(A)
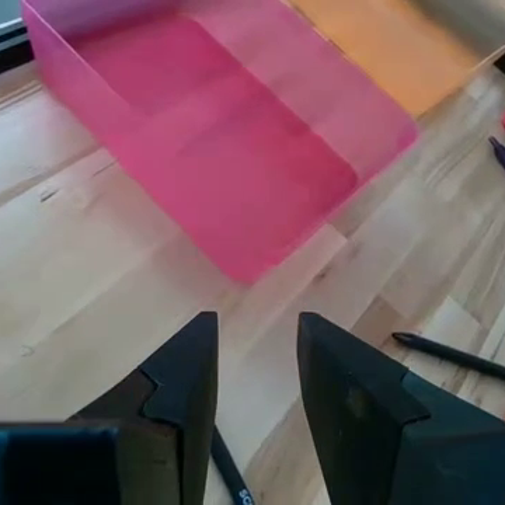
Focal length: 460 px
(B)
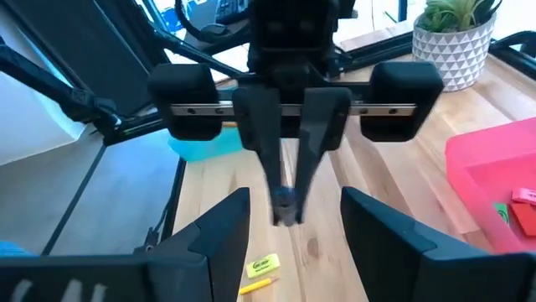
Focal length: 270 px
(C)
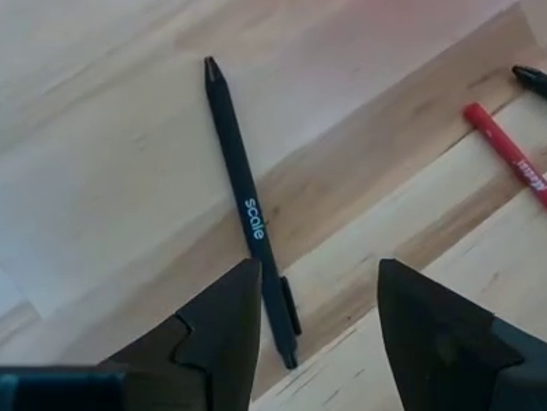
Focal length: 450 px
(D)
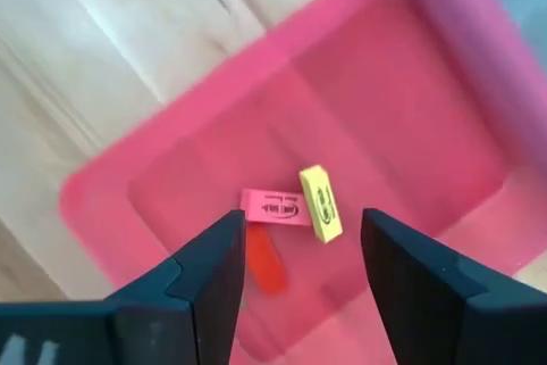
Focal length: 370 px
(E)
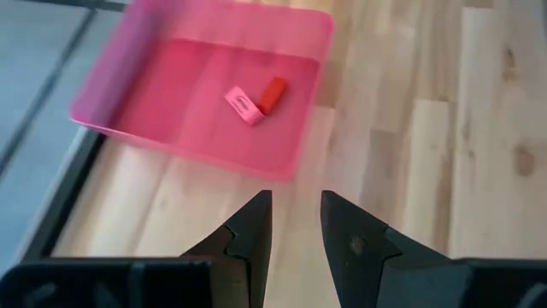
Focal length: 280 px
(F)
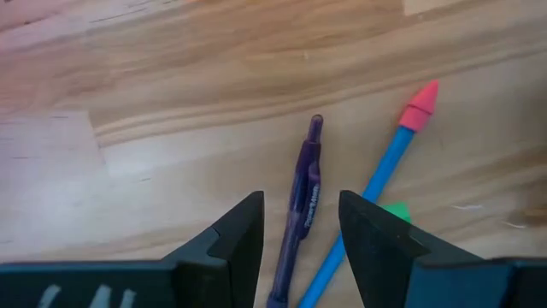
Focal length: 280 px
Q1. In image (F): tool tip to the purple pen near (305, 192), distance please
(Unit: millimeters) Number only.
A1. 33

